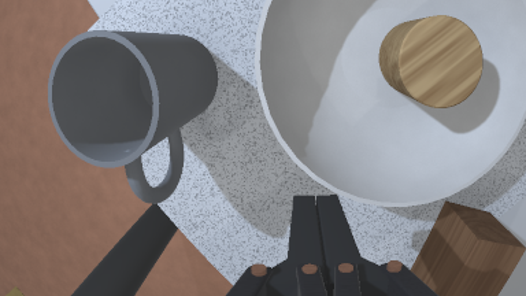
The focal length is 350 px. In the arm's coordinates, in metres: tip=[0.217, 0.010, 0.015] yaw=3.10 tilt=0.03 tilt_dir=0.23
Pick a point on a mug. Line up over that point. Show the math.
Mug: at (121, 102)
Where the gripper would land: (313, 173)
Gap right in the image ≈ -0.129 m
Gap up in the image ≈ 0.039 m
Image right, in the arm's axes = (cos(yaw), sin(yaw)) = (cos(3.10), sin(3.10)) = (-0.999, 0.042)
Image up, in the arm's axes = (-sin(yaw), cos(yaw)) = (-0.042, -0.999)
Move = gap right × image right + gap up × image up = -0.129 × (-0.999, 0.042) + 0.039 × (-0.042, -0.999) = (0.127, -0.044) m
Target = tip + move = (0.217, 0.010) + (0.127, -0.044) = (0.344, -0.034) m
Distance to move = √(0.127² + (-0.044)²) = 0.134 m
Lined up before moving (within 0.02 m)? 0.134 ≥ 0.02, so no
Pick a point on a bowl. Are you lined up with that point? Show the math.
Bowl: at (344, 77)
Where the gripper would land: (313, 173)
Gap right in the image ≈ 0.023 m
Gap up in the image ≈ 0.052 m
Image right, in the arm's axes = (cos(yaw), sin(yaw)) = (cos(3.10), sin(3.10)) = (-0.999, 0.042)
Image up, in the arm's axes = (-sin(yaw), cos(yaw)) = (-0.042, -0.999)
Move = gap right × image right + gap up × image up = 0.023 × (-0.999, 0.042) + 0.052 × (-0.042, -0.999) = (-0.025, -0.051) m
Target = tip + move = (0.217, 0.010) + (-0.025, -0.051) = (0.192, -0.041) m
Distance to move = √((-0.025)² + (-0.051)²) = 0.057 m
Lined up (within 0.02 m)? 0.057 ≥ 0.02, so no
